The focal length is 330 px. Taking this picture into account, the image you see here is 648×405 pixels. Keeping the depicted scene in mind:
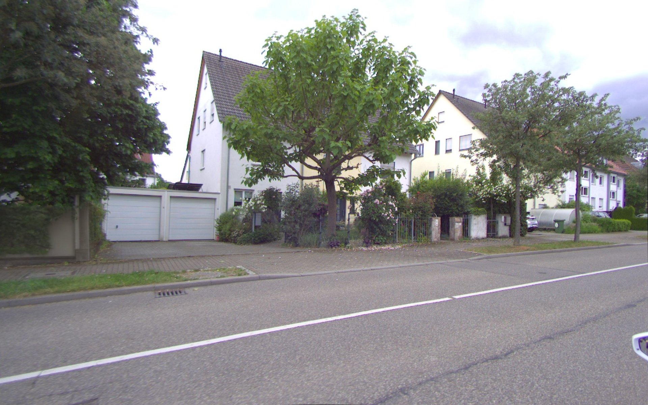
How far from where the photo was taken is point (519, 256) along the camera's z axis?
1053cm

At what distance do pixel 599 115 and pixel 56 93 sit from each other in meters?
19.4

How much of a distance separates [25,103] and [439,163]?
29208mm

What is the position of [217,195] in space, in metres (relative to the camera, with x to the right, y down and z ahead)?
(-6.12, -0.52, 18.66)

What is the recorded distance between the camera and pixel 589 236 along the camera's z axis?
58.8 ft

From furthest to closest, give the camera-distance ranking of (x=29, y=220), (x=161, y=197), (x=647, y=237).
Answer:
1. (x=647, y=237)
2. (x=161, y=197)
3. (x=29, y=220)

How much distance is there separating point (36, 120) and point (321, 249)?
782cm

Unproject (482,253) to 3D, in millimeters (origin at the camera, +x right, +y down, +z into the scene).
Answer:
(5165, 1542, 11039)

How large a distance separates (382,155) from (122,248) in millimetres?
9382

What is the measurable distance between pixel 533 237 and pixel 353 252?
1151cm

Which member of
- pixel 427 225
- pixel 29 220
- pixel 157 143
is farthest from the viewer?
pixel 427 225

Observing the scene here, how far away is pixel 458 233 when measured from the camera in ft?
51.6

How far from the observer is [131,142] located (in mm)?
9263

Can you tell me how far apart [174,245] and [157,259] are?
11.7 ft

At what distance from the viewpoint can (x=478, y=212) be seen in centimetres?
1653

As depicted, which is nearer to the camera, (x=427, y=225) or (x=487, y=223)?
(x=427, y=225)

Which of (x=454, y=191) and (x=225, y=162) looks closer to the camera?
(x=454, y=191)

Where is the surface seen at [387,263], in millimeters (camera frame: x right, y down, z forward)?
(1634, 1502, 8938)

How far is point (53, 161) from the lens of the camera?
842 centimetres

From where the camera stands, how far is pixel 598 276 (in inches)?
290

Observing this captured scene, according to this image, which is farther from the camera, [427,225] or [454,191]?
[454,191]

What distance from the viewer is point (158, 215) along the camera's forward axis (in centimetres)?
1720

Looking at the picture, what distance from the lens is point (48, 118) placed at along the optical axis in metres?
7.43
